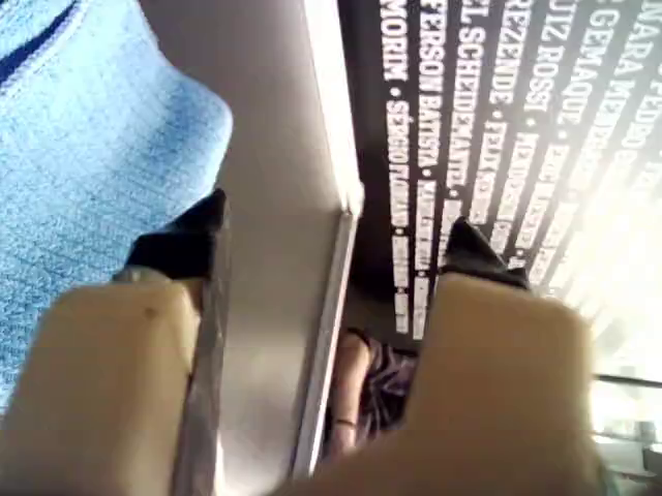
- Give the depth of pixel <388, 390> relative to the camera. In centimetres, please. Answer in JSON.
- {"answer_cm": 106.9}
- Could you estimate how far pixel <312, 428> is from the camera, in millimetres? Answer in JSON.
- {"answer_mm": 592}
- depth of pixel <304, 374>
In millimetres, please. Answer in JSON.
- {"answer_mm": 611}
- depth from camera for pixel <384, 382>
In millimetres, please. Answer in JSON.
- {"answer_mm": 1071}
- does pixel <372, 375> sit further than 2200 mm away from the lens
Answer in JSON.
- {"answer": false}
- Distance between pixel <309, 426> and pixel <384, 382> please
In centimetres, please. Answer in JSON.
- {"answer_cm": 50.5}
